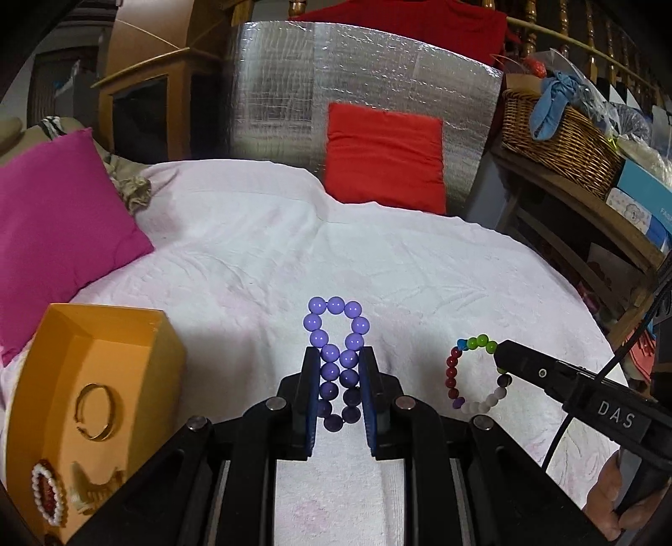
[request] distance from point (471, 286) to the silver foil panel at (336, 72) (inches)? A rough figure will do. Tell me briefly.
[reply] Roughly 32 inches.
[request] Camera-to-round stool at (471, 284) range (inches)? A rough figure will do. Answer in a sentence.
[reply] I don't see the round stool anywhere in the frame.
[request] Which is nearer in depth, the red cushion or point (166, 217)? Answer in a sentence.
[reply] Point (166, 217) is in front.
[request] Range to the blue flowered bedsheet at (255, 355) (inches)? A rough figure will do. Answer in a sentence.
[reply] I can't spot any blue flowered bedsheet.
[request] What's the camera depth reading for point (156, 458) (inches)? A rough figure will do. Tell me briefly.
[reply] Close to 2 inches.
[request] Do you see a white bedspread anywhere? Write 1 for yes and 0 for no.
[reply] 1
